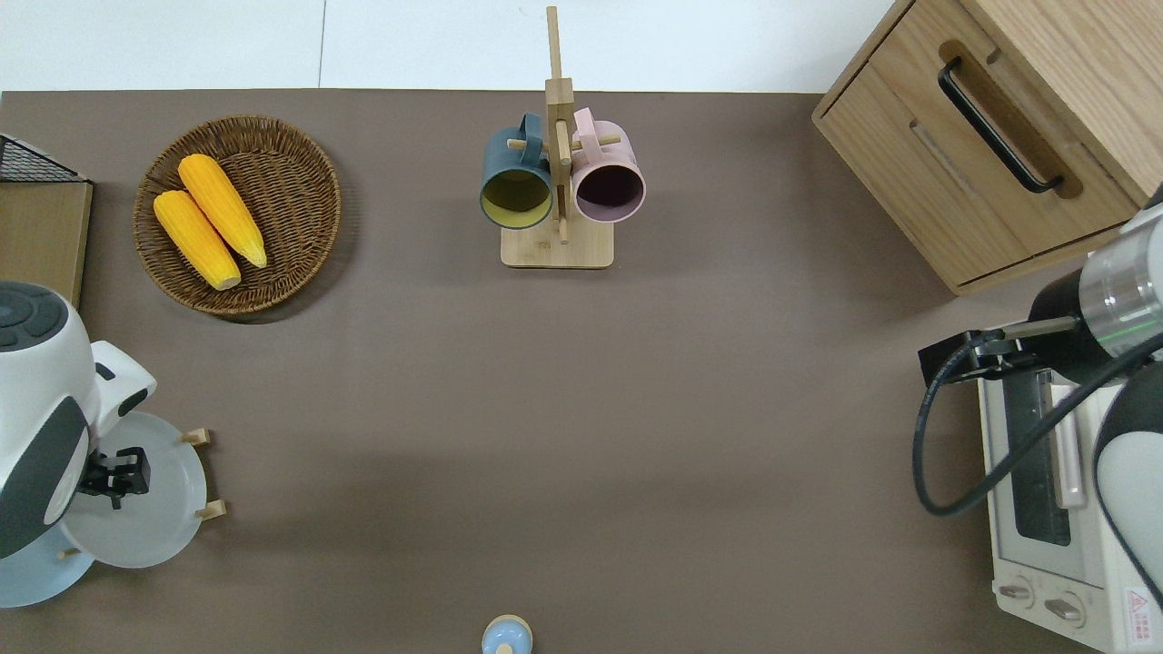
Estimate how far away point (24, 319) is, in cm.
41.0
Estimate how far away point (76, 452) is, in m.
0.44
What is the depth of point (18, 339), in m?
0.40
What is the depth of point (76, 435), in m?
0.43
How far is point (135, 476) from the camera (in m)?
0.62
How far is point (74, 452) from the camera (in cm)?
42.8
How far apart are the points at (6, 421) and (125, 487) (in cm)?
28.6
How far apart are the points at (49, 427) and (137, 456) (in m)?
0.22
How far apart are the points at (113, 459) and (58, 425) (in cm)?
21.6
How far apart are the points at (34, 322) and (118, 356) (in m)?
0.17
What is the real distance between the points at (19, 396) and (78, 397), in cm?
6.5
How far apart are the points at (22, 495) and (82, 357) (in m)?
0.10
